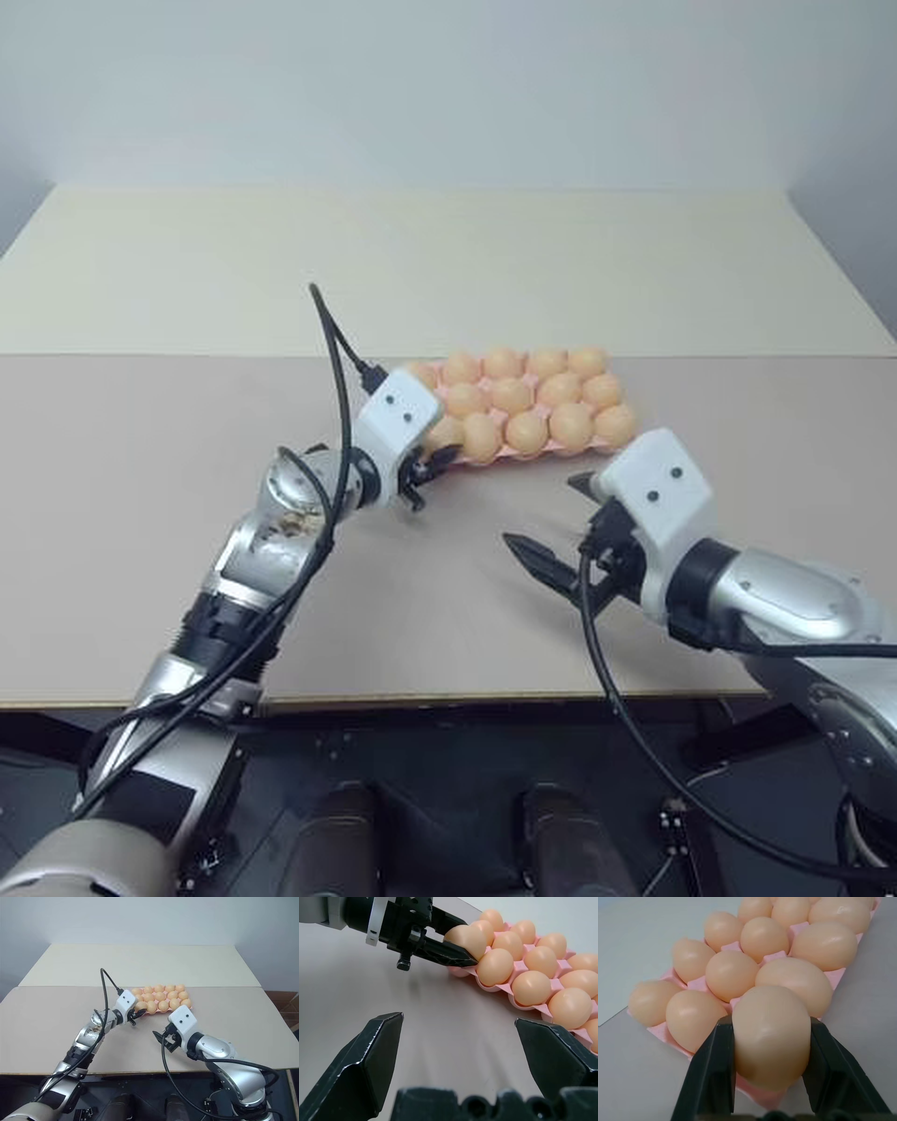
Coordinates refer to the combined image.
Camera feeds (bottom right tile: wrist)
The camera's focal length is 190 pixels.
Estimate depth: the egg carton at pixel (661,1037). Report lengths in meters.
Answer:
The depth is 0.118 meters.
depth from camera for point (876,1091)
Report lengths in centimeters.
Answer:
Depth: 6.0 centimeters.
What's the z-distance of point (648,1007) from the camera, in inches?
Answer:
Approximately 5.0 inches.
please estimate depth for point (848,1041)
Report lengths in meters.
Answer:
Somewhere near 0.124 meters.
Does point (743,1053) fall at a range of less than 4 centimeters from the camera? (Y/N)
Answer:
N
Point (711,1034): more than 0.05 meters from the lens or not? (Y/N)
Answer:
Y
